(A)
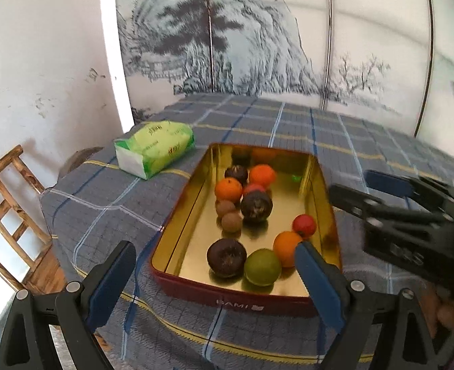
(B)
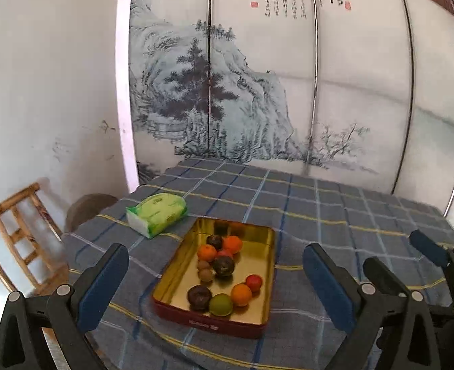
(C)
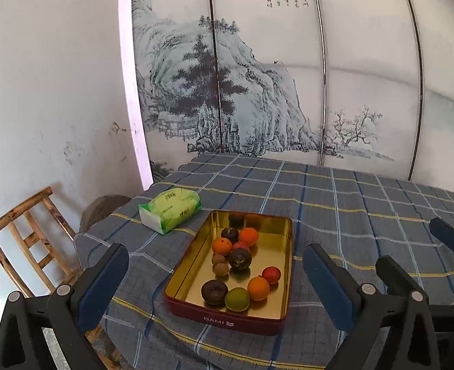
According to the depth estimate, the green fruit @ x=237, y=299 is ten inches from the camera.
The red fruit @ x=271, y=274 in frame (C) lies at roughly twelve inches from the camera.
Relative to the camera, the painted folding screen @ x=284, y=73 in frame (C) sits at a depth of thirty-one inches.
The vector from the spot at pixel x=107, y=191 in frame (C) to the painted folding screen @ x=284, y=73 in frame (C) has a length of forty-four inches.
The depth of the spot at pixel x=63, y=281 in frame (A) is eighteen inches.
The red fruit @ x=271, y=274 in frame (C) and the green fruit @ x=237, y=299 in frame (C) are three inches apart.
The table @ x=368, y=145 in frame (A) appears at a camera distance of eighteen inches.
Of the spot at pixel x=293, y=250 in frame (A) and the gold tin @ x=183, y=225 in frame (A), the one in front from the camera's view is the spot at pixel x=293, y=250 in frame (A).
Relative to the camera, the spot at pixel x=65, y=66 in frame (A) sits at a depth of twenty-four inches.
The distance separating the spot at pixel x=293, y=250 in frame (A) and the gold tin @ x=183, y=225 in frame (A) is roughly five inches.
